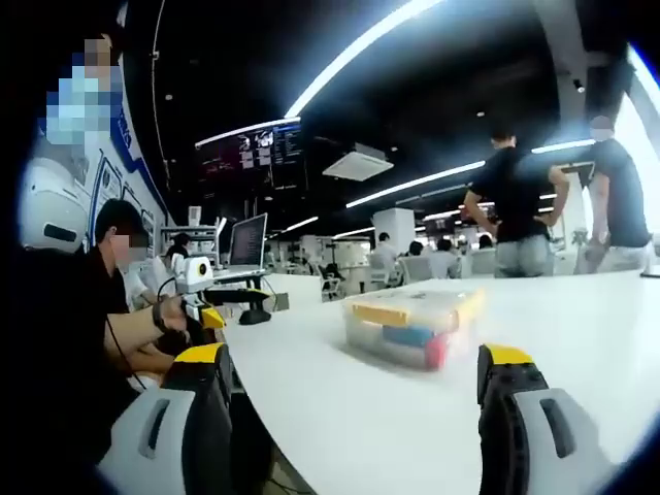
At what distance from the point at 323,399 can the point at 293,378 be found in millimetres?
70

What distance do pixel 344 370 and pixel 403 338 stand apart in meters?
0.104

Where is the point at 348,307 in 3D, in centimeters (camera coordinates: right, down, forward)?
(-0.5, 11.6, 42.9)

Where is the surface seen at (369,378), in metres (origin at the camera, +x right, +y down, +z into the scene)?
(0.027, 0.180, 0.266)

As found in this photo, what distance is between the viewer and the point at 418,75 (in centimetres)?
175.9

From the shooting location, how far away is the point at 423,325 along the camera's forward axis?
29.3 centimetres

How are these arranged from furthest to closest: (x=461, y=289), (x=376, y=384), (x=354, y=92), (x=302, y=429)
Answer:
(x=354, y=92)
(x=461, y=289)
(x=376, y=384)
(x=302, y=429)

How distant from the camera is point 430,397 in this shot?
0.663ft

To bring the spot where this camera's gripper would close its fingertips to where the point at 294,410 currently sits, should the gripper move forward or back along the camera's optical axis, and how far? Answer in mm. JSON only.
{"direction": "forward", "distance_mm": 66}

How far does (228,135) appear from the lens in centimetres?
83.2

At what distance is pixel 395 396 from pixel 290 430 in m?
0.129

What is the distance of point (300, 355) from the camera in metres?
0.354

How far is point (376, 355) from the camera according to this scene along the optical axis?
34.2 cm

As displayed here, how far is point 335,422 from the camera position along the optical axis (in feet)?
0.577

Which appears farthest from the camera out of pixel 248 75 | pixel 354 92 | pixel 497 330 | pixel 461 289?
pixel 354 92

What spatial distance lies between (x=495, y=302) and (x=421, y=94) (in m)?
2.613

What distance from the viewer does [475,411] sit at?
15.3 cm

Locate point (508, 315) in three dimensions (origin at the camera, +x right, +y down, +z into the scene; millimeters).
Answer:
(392, 161, 419)

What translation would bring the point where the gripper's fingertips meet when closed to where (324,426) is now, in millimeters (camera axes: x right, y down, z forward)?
(-38, 126, 41)

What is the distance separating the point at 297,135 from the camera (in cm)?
85.6

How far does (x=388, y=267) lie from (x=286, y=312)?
3051 mm

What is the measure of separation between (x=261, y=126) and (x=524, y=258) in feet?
4.926

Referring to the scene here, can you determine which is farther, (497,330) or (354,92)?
(354,92)

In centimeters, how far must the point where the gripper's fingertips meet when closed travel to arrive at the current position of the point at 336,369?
21.8

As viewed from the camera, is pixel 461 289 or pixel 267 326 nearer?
pixel 267 326

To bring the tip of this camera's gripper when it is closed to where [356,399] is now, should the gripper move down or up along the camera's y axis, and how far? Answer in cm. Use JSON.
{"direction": "down", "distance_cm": 12.5}

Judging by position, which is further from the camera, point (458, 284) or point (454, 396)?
point (458, 284)
